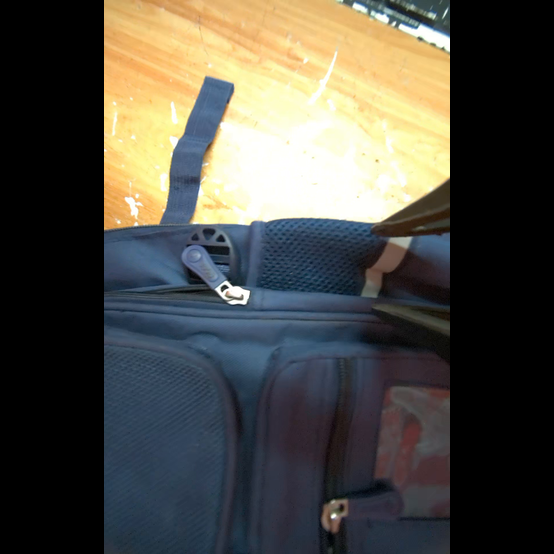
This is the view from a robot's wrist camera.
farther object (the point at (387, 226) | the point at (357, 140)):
the point at (357, 140)
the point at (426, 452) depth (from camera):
0.102 m
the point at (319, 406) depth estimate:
0.097 m
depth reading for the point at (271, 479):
0.094 m
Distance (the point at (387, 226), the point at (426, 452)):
0.120 m
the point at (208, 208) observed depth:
0.173 m
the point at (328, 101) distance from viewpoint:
0.170 m
